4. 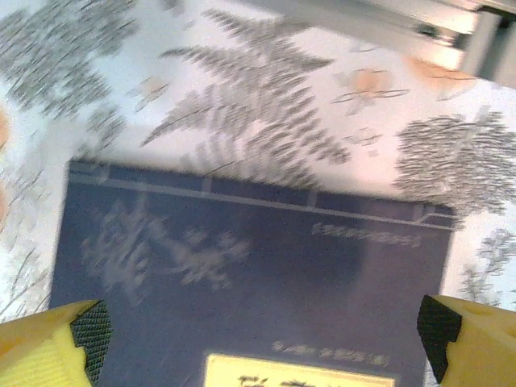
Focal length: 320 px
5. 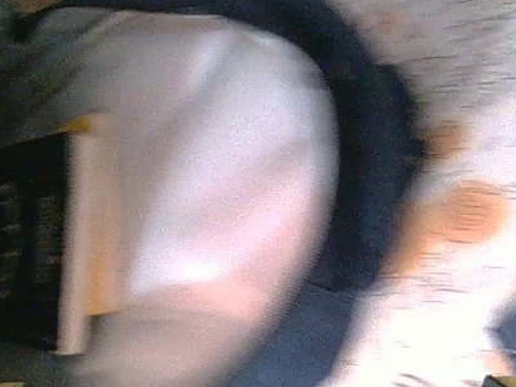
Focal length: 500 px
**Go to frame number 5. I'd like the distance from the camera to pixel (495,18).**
around 245 millimetres

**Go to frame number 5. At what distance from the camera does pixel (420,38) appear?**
around 266 millimetres

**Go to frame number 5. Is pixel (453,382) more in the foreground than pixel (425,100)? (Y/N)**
Y

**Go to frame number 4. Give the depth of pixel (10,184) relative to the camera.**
around 161 millimetres

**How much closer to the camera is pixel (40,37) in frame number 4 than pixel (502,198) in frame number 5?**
76 millimetres

